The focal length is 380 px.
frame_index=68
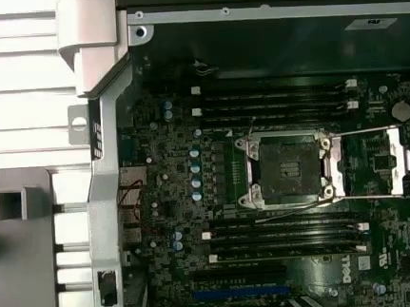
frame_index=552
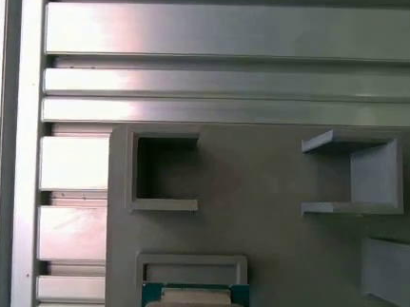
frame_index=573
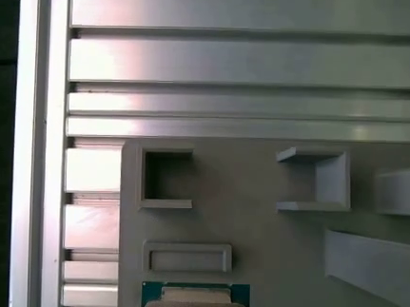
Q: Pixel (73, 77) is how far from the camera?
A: About 27 centimetres from the camera.
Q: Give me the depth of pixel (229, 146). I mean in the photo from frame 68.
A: I'd say 37 centimetres.
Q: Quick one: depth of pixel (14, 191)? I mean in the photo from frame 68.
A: The camera is 32 centimetres from pixel (14, 191).
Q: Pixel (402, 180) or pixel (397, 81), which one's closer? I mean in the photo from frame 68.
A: It looks like pixel (402, 180) is nearer.
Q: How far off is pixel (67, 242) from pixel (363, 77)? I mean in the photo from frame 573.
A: About 24 centimetres apart.
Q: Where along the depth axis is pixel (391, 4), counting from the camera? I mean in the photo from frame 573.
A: Its depth is about 30 centimetres.
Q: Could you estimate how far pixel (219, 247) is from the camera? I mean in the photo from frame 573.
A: I'd estimate 25 centimetres.
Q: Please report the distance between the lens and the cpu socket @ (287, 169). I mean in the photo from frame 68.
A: About 37 centimetres from the camera.
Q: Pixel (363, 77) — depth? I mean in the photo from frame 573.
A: I'd estimate 29 centimetres.
